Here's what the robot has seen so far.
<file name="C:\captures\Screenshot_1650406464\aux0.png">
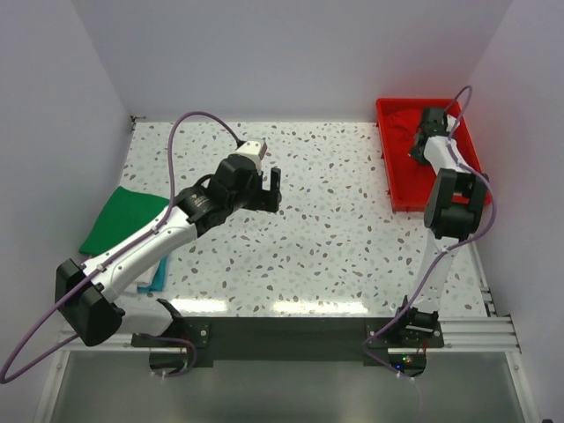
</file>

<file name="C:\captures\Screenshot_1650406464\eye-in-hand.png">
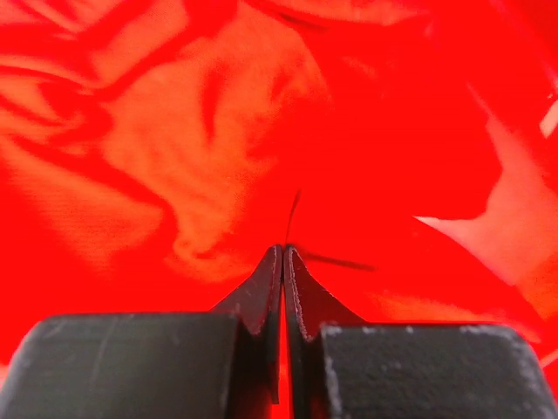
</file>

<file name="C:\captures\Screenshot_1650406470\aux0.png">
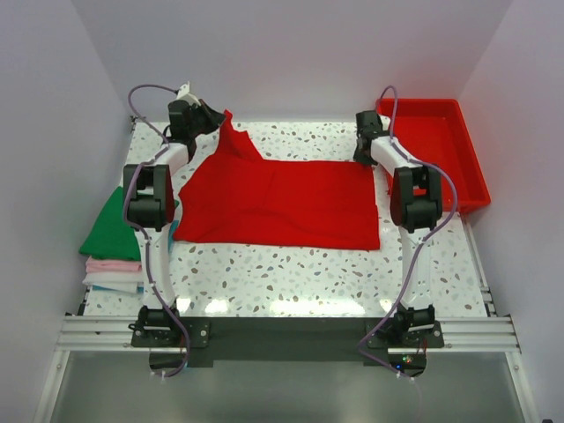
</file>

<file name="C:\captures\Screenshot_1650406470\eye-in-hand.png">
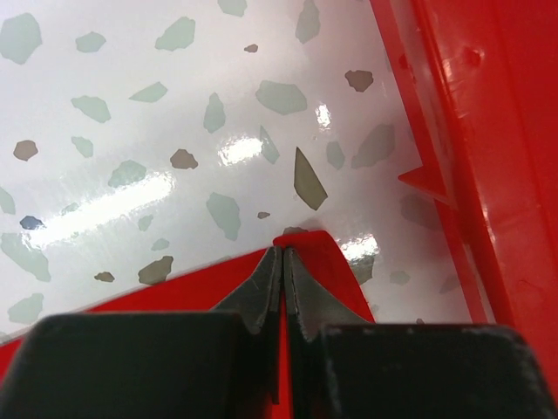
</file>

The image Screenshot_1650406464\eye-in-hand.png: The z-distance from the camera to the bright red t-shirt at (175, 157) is 16.9 centimeters.
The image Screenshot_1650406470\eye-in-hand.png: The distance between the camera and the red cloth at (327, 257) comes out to 15.2 centimeters.
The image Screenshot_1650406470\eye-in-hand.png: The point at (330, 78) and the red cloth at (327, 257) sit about 7.4 centimeters from each other.
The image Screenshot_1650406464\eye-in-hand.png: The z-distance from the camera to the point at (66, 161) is 16.6 centimeters.
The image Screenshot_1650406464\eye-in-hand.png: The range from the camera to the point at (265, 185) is 17.1 centimeters.
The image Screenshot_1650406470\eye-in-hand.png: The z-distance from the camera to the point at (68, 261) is 15.3 centimeters.
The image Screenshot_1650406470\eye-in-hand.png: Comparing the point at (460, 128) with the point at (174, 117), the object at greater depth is the point at (174, 117).
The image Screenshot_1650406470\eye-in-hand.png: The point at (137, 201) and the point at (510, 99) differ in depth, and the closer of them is the point at (510, 99).
